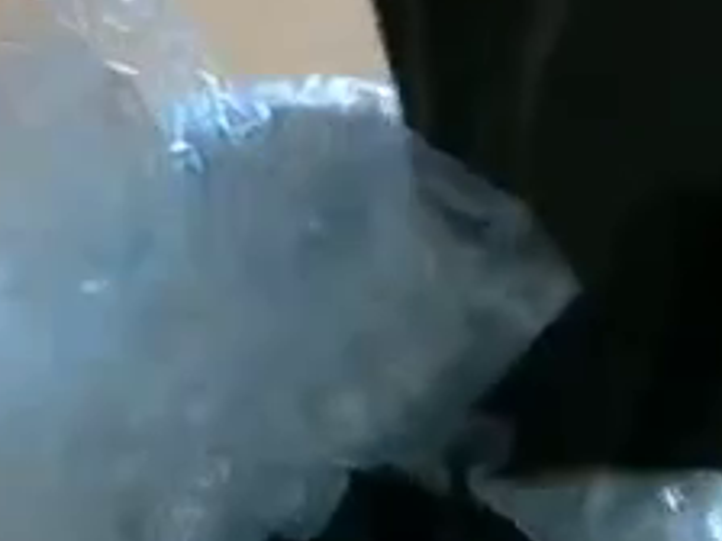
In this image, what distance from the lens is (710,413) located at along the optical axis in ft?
0.318

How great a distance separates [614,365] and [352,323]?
25 mm

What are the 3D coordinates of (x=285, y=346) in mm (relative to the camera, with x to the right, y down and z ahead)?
(-8, 8, 102)

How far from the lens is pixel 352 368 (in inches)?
3.94

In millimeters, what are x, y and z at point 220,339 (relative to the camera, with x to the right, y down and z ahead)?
(-14, 7, 105)

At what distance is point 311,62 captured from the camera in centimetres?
17.7

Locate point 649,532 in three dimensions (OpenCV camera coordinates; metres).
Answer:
(0.028, 0.026, 0.102)

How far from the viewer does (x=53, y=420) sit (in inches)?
4.15

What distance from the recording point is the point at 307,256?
10.4 centimetres

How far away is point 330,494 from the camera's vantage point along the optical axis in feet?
0.312

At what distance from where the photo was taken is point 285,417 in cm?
10.0

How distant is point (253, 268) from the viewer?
106mm

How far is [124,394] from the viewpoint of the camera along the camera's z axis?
105 millimetres

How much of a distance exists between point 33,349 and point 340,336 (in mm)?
34
